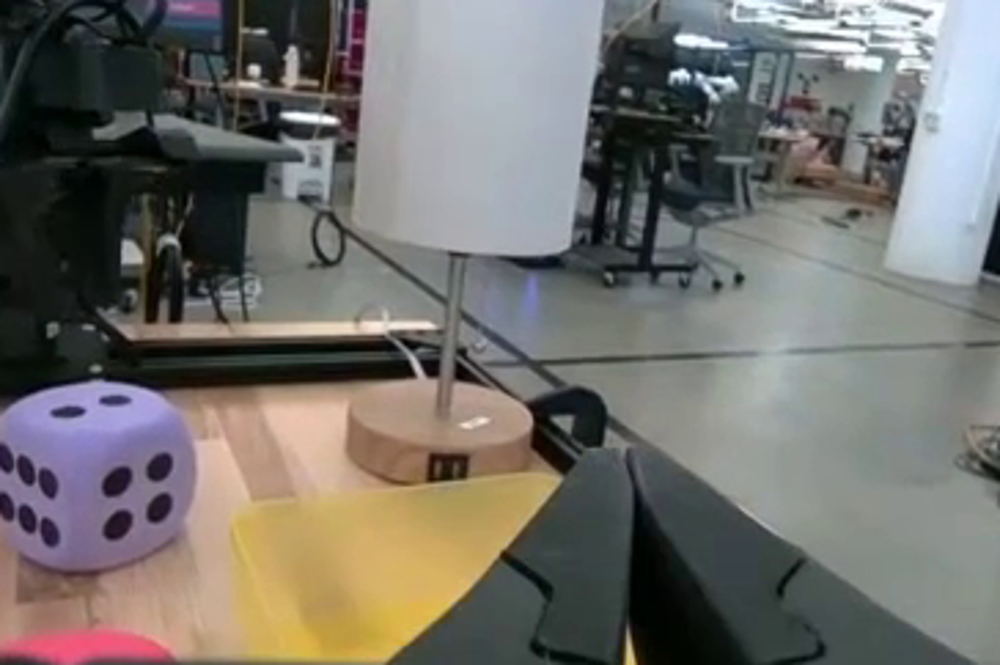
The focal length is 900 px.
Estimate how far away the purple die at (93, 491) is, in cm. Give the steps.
Real size ≈ 10.3 cm
Endpoints: (93, 383), (93, 570)
Size in the image = 570 − 383 = 187 px
Distance = focal length × real size ÷ size in the image = 900 × 10.3 ÷ 187 = 49.6 cm
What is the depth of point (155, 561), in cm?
49.8
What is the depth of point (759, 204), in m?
6.60
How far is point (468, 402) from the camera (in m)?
0.71
